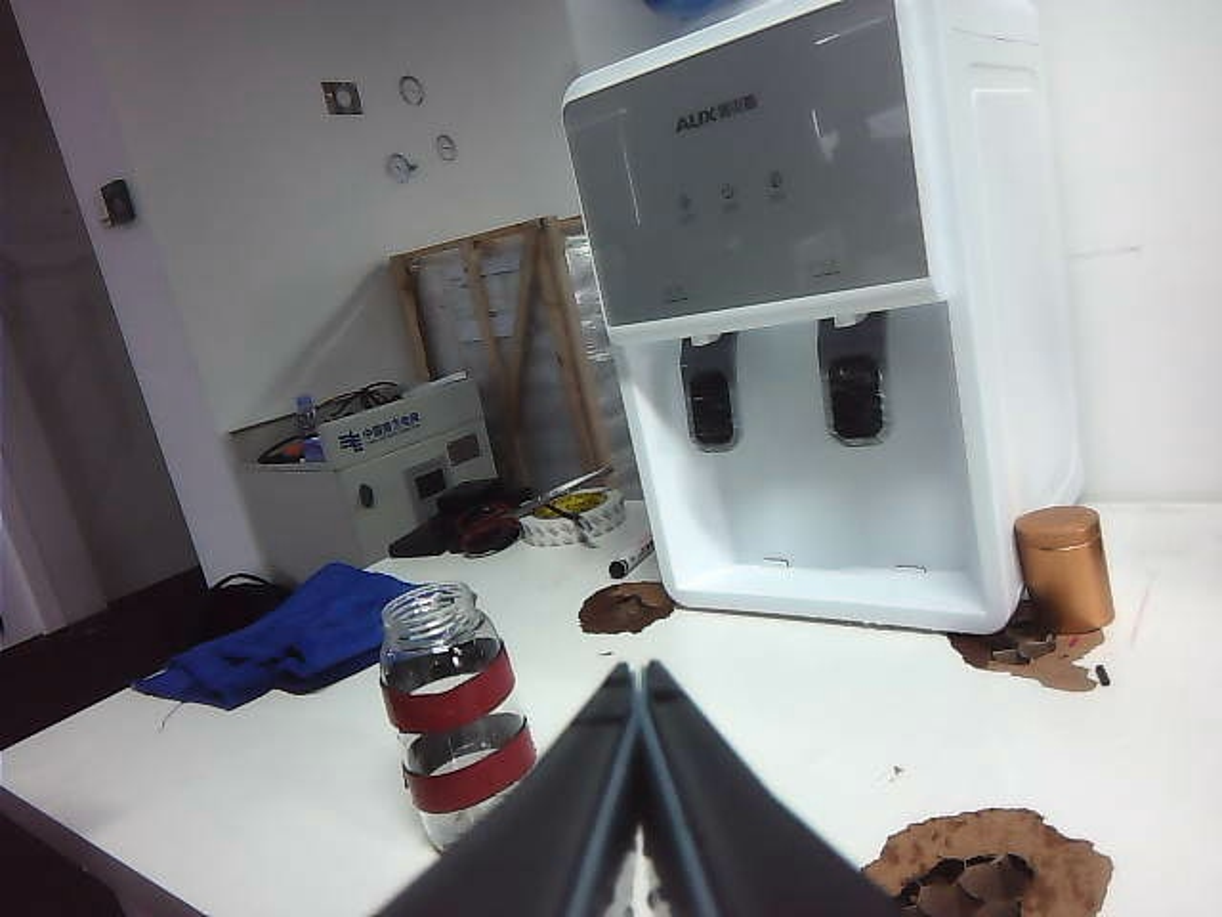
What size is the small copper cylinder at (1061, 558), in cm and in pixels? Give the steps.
Physical size ≈ 7.7 cm
Opposite edges: (1053, 507), (1074, 633)
Apparent size = sqrt((1074 - 1053)^2 + (633 - 507)^2) = 128 px
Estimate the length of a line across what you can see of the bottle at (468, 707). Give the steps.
Physical size ≈ 5.7 cm
Opposite edges: (396, 727), (512, 695)
Apparent size = sqrt((512 - 396)^2 + (727 - 695)^2) = 120 px
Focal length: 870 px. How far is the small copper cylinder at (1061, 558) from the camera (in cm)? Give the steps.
Depth = focal length * physical size / apparent size = 870 * 7.7 / 128 = 52.3 cm
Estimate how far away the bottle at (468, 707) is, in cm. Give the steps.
Depth = focal length * physical size / apparent size = 870 * 5.7 / 120 = 41.3 cm
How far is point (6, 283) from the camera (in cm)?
312.5
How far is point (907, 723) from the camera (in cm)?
47.3
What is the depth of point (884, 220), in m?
0.475
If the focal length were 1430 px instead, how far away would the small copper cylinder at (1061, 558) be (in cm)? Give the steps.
Depth = focal length * physical size / apparent size = 1430 * 7.7 / 128 = 86.0 cm
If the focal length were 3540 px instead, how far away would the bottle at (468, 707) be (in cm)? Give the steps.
Depth = focal length * physical size / apparent size = 3540 * 5.7 / 120 = 168.2 cm
